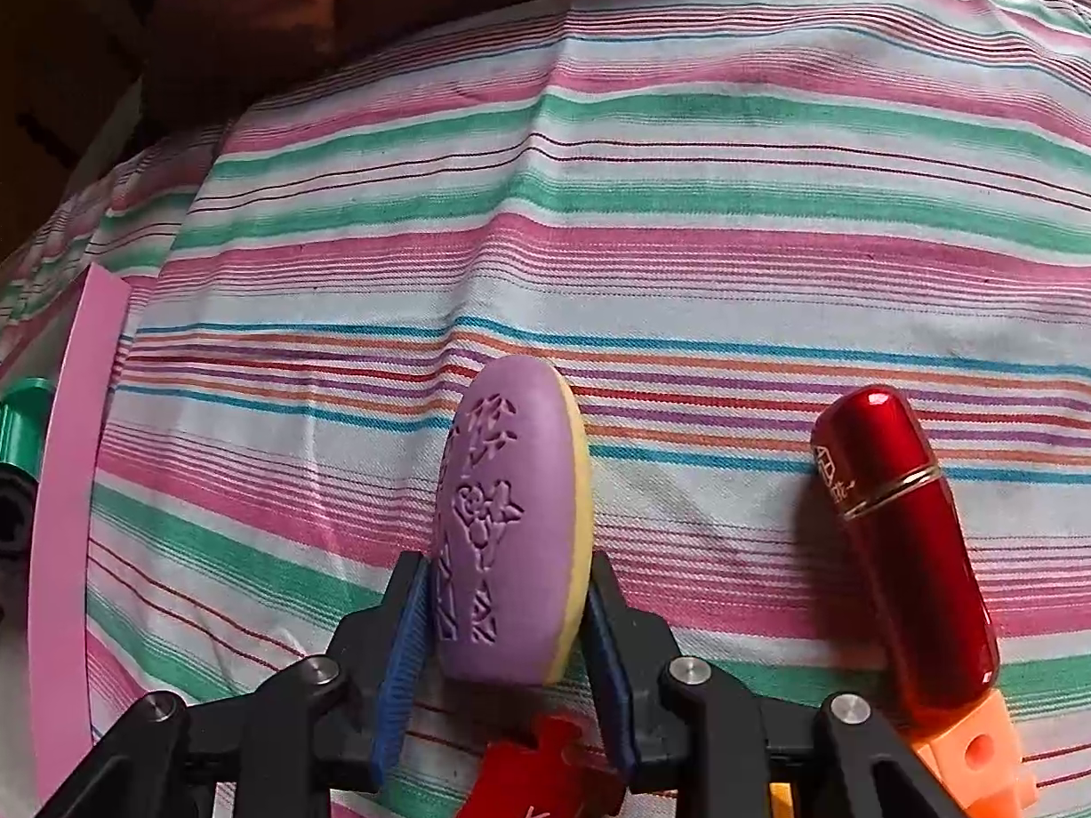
the red cylinder at (886, 484) is the destination; in depth from the camera, the striped bedcover at (738, 195) goes closer
The answer for where the striped bedcover at (738, 195) is vertically in the image relative to the red cylinder at (886, 484) is up.
If the red cylinder at (886, 484) were picked up and set down at the purple oval block at (511, 500), it would have traveled across the image to the left.
Horizontally in the image, the purple oval block at (511, 500) is, relative to the striped bedcover at (738, 195), to the left.
the on-screen vertical direction for getting the purple oval block at (511, 500) to the striped bedcover at (738, 195) is up
